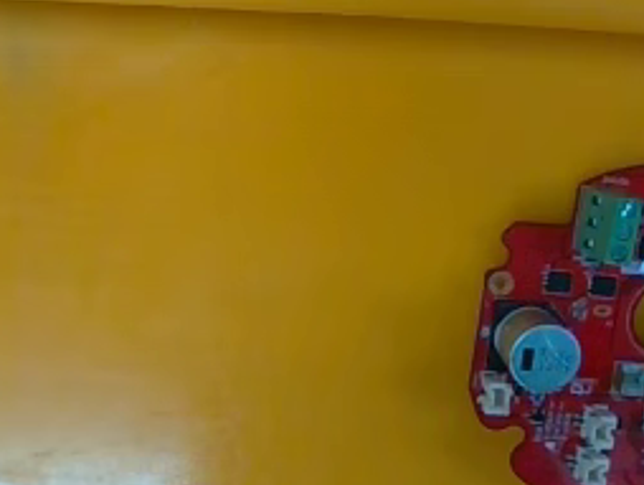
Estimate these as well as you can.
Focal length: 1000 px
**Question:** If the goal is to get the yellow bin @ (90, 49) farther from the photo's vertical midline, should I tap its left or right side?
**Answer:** right

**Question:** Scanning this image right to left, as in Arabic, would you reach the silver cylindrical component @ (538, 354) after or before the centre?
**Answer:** before

